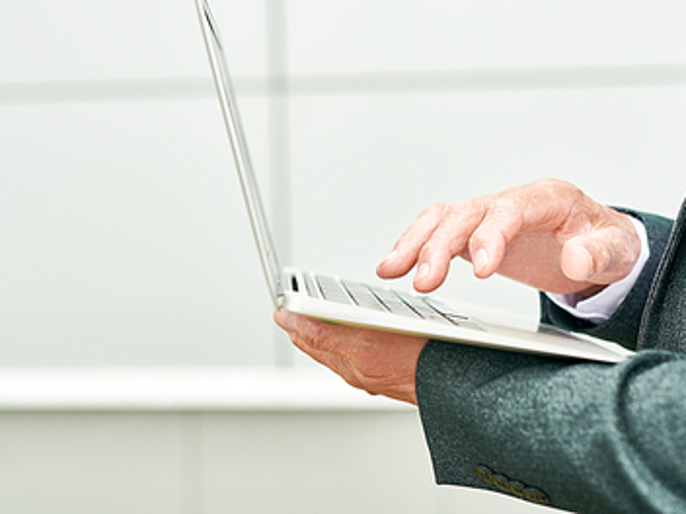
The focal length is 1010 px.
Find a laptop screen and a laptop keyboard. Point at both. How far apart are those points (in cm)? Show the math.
Laptop screen: pixel (236, 141), depth ≈ 56.0 cm
Laptop keyboard: pixel (384, 300), depth ≈ 60.6 cm
Offset in the image plane ≈ 12.5 cm
Depth offset = 60.6 − 56.0 = 4.6 cm
Distance = √(offset in the image plane² + depth offset²) = √(12.5² + 4.6²) = 13.3 cm
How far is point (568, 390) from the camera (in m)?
0.466
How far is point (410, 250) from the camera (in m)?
0.593
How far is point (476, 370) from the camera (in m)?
0.499
